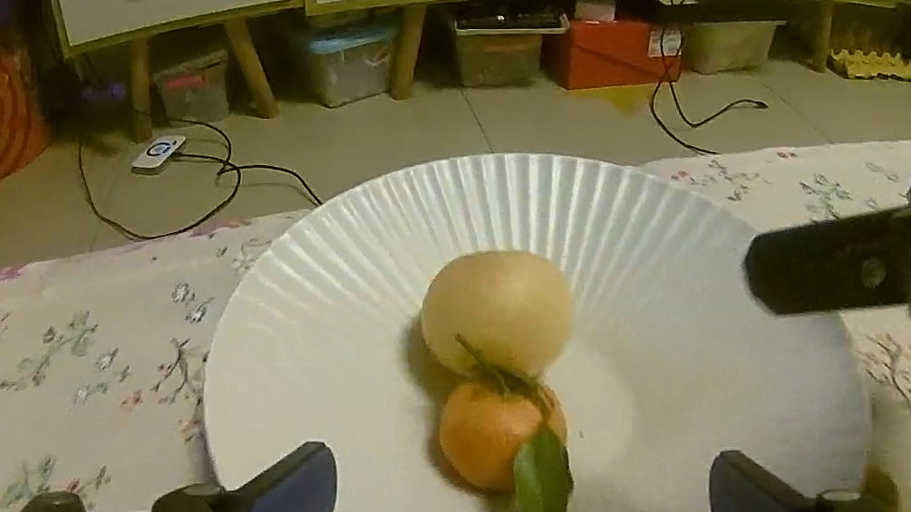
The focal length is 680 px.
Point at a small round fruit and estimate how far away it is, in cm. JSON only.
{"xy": [486, 423], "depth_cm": 19.4}
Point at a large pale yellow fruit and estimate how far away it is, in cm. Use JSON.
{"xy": [506, 300], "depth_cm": 21.3}
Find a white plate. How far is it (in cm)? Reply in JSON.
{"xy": [677, 370], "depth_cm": 24.2}
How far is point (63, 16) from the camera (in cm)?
77.5
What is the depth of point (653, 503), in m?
0.20
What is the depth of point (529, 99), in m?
1.12
